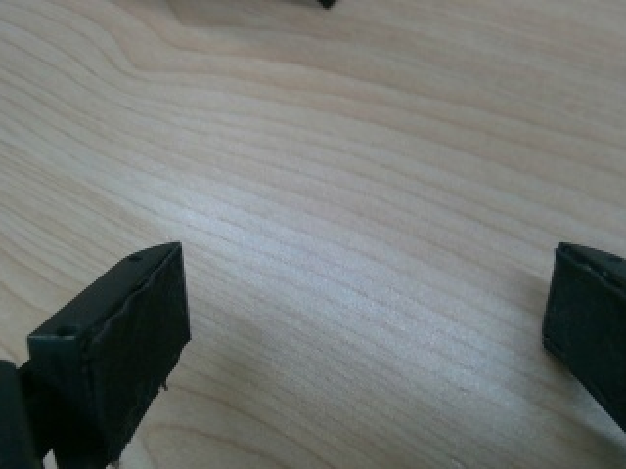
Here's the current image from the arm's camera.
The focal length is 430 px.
Operator: what's the real distance the surface at [355, 231] to the surface at [566, 118]
I need it in cm. Reply in plain English.
Robot: Just about 6.9 cm.
Operator: How far apart are the surface at [247, 96] and the surface at [12, 55] in real space, point to point, in cm? Reply in plain English.
Robot: roughly 10.8 cm
Operator: How far away does the surface at [12, 55] sit from the point where this was shot, in cm? Reply in plain English.
Robot: Roughly 17.6 cm.
Operator: Does the surface at [486, 251] sit beyond the 20 cm mark from the camera? (Y/N)
Robot: N
Operator: ok so the surface at [45, 28] and the surface at [566, 118], which one is further away from the camera in this shot
Reply in plain English.
Robot: That would be the surface at [45, 28].
